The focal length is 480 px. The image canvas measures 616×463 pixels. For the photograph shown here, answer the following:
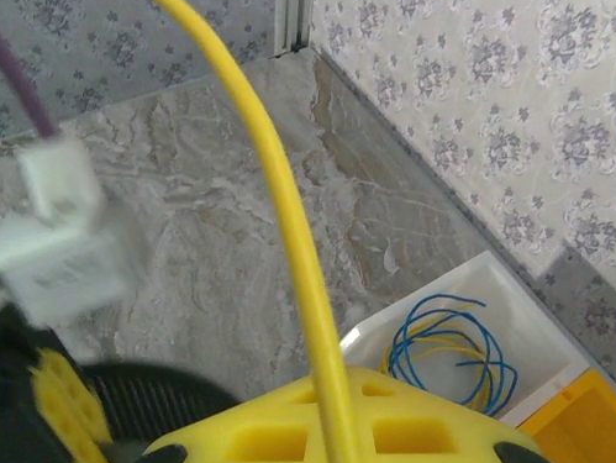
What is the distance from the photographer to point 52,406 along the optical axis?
7.33 inches

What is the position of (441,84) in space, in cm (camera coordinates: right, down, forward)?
(14.2, -15.6, 49.9)

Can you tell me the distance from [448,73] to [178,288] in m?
0.345

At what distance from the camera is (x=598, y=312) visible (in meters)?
0.444

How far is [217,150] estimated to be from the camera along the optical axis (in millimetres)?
563

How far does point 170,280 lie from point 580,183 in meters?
0.383

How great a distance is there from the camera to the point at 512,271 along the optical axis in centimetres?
51.5

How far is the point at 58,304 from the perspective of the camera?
16.9cm

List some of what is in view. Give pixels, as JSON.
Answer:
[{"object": "thin yellow wire", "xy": [269, 147]}]

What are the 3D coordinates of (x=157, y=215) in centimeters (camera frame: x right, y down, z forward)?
(-15.6, -1.7, 50.9)

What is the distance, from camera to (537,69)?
390 mm

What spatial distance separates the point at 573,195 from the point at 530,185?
46 mm

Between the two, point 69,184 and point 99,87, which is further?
point 99,87

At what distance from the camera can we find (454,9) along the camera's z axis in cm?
43.9

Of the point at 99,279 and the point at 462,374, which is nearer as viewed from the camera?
the point at 99,279

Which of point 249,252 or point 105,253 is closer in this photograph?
point 105,253

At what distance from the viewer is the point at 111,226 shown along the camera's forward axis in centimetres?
16.6

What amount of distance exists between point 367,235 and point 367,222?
0.053 ft
